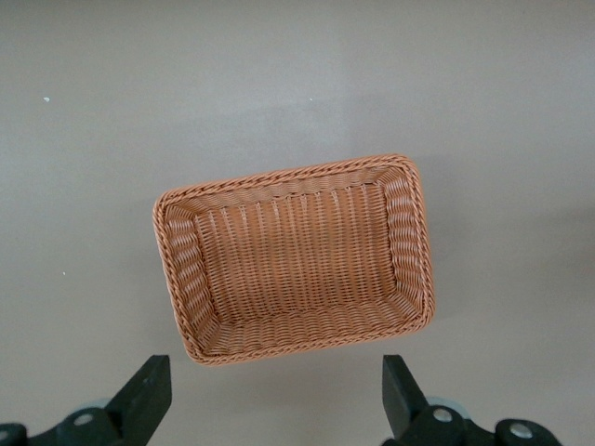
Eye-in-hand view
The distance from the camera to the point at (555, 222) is 51 centimeters.
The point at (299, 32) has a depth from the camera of 45 centimeters.
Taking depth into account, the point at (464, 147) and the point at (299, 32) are 26 centimeters apart.
